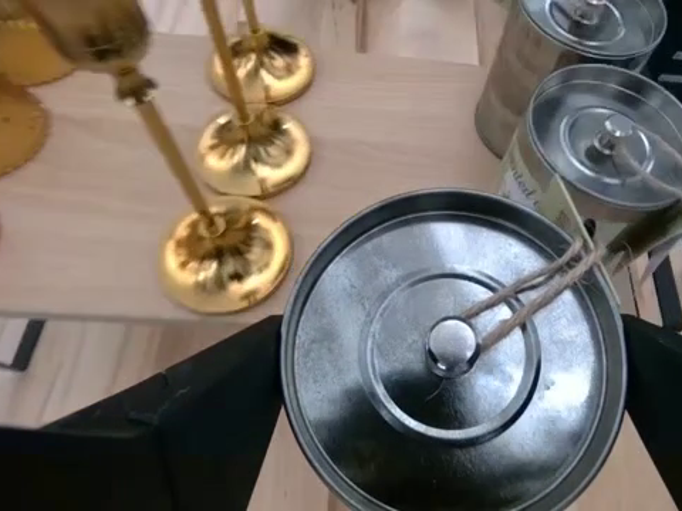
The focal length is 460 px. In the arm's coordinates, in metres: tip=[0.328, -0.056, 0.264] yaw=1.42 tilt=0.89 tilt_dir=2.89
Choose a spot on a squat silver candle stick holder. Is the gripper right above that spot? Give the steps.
Squat silver candle stick holder: pixel (449, 348)
Spot straight below the gripper: (454, 339)
Error right in the picture ≈ -0.004 m
Error up in the picture ≈ -0.007 m
Picture right, in the arm's axes = (cos(yaw), sin(yaw)) = (cos(1.42), sin(1.42)) = (0.150, 0.989)
Picture up, in the arm's axes = (-sin(yaw), cos(yaw)) = (-0.989, 0.150)
Move = error right × picture right + error up × picture up = -0.004 × (0.150, 0.989) + (-0.007) × (-0.989, 0.150) = (0.006, -0.005) m
Goal = tip + move = (0.328, -0.056) + (0.006, -0.005) = (0.334, -0.061) m
Length of the move = √(0.006² + (-0.005)²) = 0.008 m
Lined up (within 0.02 m)? 0.008 < 0.02, so yes
